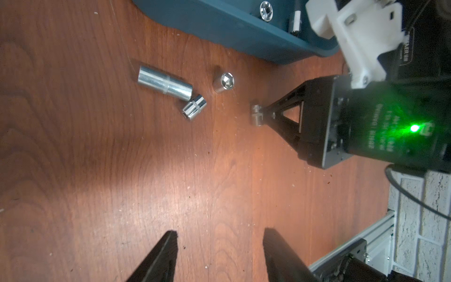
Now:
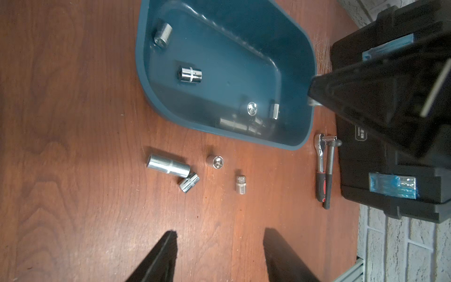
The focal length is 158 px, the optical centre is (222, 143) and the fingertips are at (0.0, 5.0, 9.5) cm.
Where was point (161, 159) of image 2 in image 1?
[153, 72]
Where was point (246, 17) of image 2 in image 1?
out of view
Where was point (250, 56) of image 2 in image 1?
out of view
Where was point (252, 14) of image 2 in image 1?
out of view
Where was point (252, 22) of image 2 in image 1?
out of view
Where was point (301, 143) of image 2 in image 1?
[334, 49]
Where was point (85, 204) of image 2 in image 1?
[69, 128]
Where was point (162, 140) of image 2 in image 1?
[154, 53]
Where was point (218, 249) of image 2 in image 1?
[235, 190]
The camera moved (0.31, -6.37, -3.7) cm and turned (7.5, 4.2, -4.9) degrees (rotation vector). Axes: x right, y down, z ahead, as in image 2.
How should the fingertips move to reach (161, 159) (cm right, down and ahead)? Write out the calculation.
In image 1: (153, 72)
Lens distortion: small
Without the rotation = (153, 72) rotated by (-7.5, -4.2, 4.9) degrees = (148, 88)
Shift in y = 88 - 159 = -71 px
Pixels from centre = 88 - 143 = -55 px
Depth = (focal length · move down - pixels from centre · move ahead) / shift = (158 · (-6.37) - (-55) · (-3.7)) / (-71) = (-1006.46 - 203.5) / (-71) = -1209.96 / (-71) = 17.0 cm
Right of the camera = (x - centre x) · depth / focal length = (161 - 222) · 17.0 / 158 = -6.6 cm
Down from the camera = (y - centre y) · depth / focal length = (159 - 143) · 17.0 / 158 = 1.7 cm
Offset = (right, down, depth) - fingertips = (-6.6, 1.7, 17.0) - (0.0, 5.0, 9.5) = (-6.6, -3.3, 7.5) cm
Is that point where the fingertips would close? no
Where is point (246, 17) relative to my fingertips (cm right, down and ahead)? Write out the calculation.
In image 1: out of view, so can't triangulate
Depth by eye ≈ 21.6 cm
Right of the camera ≈ 3.3 cm
Down from the camera ≈ -16.1 cm
Offset = (right, down, depth) - fingertips = (3.3, -16.1, 21.6) - (0.0, 5.0, 9.5) = (3.3, -21.1, 12.1) cm
Is that point where the fingertips would close? no
